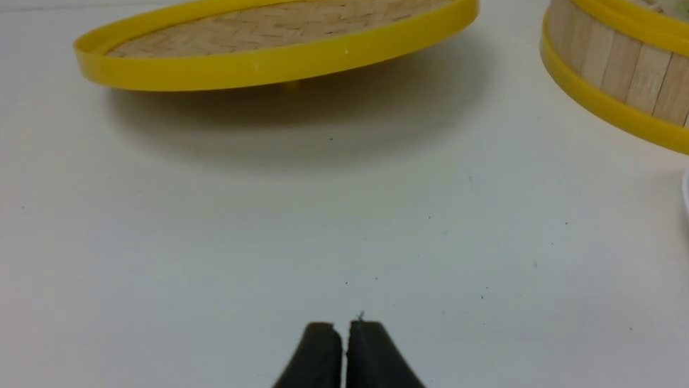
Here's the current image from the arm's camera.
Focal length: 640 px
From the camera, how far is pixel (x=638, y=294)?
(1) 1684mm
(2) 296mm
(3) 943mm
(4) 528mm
(2) 296mm
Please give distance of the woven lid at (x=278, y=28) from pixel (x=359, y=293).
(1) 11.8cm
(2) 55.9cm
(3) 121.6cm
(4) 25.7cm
(4) 25.7cm
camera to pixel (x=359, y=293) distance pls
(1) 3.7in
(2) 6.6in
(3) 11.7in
(3) 11.7in
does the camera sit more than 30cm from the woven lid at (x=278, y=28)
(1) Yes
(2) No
(1) Yes
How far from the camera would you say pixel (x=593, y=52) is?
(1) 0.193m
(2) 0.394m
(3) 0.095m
(2) 0.394m
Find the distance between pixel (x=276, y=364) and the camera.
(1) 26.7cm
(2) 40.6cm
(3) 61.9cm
(1) 26.7cm
